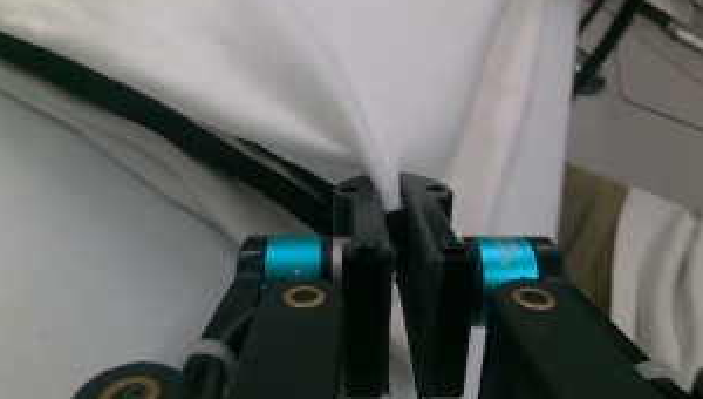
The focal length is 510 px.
Find the depth of the point at [333, 90].
It's 5.0 inches away.

What's the distance from my viewpoint to the point at [296, 275]?
The depth is 3.3 inches.

i need the depth for the point at [376, 177]
That's 4.4 inches.

Along the viewing direction, how far away is the point at [277, 296]?
Estimated at 2.8 inches.

Tell me how far it is between the point at [376, 177] and the point at [277, 296].
1.9 inches

How much is the distance from the point at [516, 249] to the point at [153, 184]?
It comes to 3.9 inches.

